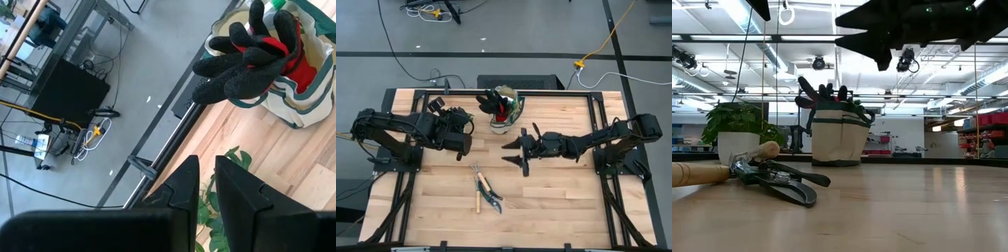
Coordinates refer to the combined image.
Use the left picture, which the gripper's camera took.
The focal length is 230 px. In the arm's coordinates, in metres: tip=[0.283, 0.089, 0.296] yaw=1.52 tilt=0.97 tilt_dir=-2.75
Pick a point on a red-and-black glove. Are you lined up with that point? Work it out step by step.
Red-and-black glove: at (255, 52)
Where the gripper would land if lowered straight down: (304, 222)
Error right in the picture ≈ 0.012 m (measured in the arm's xy plane; from this camera angle, the point appears left of the landing spot)
Error up in the picture ≈ 0.169 m
Picture right, in the arm's axes = (cos(yaw), sin(yaw)) = (cos(1.52), sin(1.52)) = (0.051, 0.999)
Picture up, in the arm's axes = (-sin(yaw), cos(yaw)) = (-0.999, 0.051)
Move = error right * picture right + error up * picture up = 0.012 * (0.051, 0.999) + 0.169 * (-0.999, 0.051) = (-0.168, 0.021) m
New position = tip + move = (0.283, 0.089) + (-0.168, 0.021) = (0.115, 0.110) m
Distance to move = sqrt((-0.168)^2 + 0.021^2) = 0.169 m
Lined up (within 0.02 m)? 0.169 >= 0.02, so no
